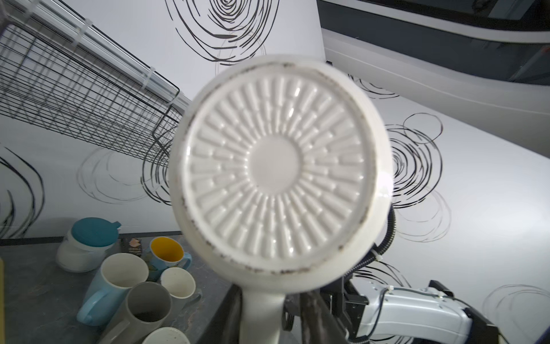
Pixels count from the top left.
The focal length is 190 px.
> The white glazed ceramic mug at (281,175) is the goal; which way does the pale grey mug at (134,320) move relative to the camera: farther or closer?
closer
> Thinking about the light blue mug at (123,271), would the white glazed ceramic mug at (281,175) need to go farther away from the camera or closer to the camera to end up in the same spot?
farther
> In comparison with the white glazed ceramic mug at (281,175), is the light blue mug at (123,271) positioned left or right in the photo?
left
